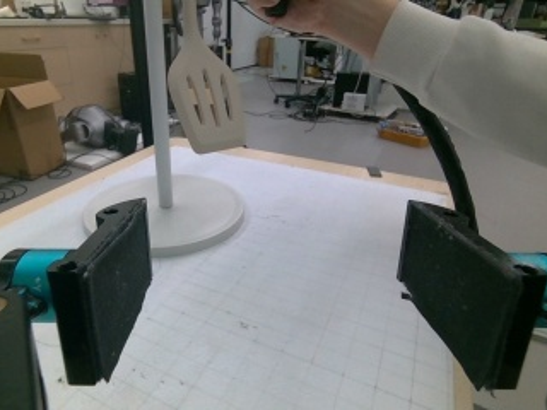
Find the depth of the spot at pixel [318, 390]. Measure in centimetres. Answer: 27.0
What's the distance from my viewpoint to the spot at pixel [170, 388] (centimetres)? Answer: 26.1
Does the spot at pixel [188, 58] appear closer to the camera than the spot at pixel [16, 169] in this picture? True or false? Answer: True.
From where this photo was taken, how far away is the spot at pixel [311, 144] (centimetres)? Answer: 295.9
Which is the far one, the spot at pixel [62, 41] or the spot at pixel [188, 207]? Answer: spot at pixel [62, 41]
How far from the spot at pixel [188, 207] is the spot at pixel [318, 390] (centimetres)? Answer: 29.0
In the actual world, the spot at pixel [62, 41] is how far from the spot at pixel [311, 144] (centimetres)? Answer: 206.1
Based on this photo, what's the distance between the spot at pixel [170, 388] and the spot at pixel [16, 169] (centimetres)? Answer: 231.4
